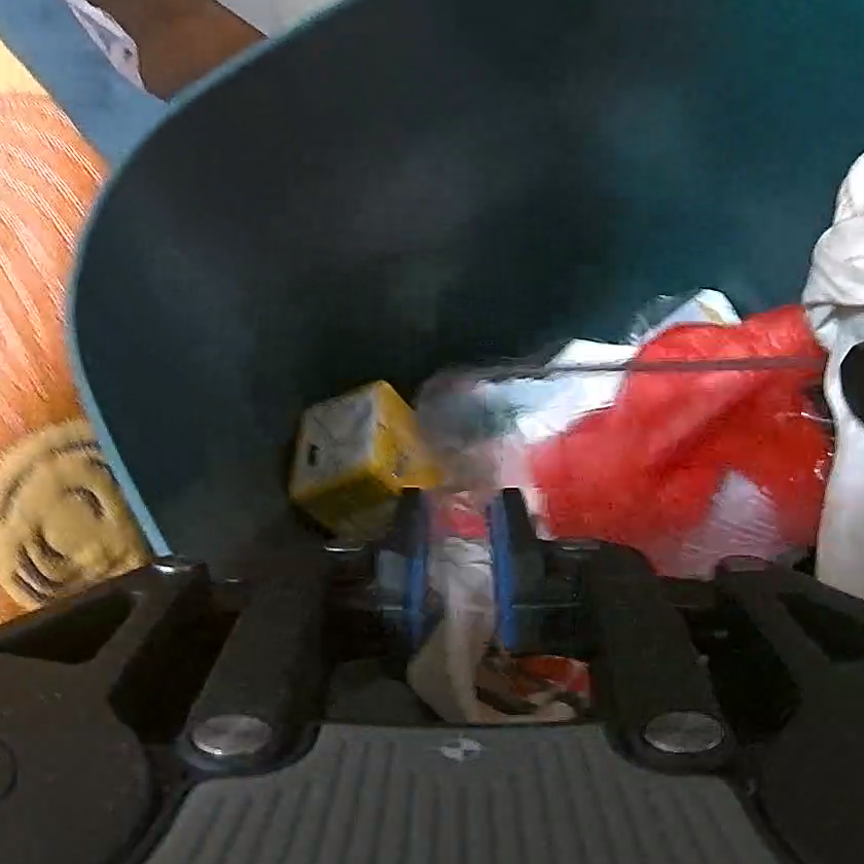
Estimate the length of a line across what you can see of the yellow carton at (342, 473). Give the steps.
True size ≈ 5.5 cm
Opposite edges: (305, 510), (410, 408)
Size in pixels = sqrt((410 - 305)^2 + (510 - 408)^2) = 146 px
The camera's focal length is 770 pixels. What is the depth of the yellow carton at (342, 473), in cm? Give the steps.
Distance from the camera = focal length * true size / size in pixels = 770 * 5.5 / 146 = 29.0 cm
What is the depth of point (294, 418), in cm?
28.7
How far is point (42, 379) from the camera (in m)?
0.217
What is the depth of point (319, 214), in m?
0.223
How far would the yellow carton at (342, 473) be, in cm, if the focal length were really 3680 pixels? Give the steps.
Distance from the camera = focal length * true size / size in pixels = 3680 * 5.5 / 146 = 138.6 cm
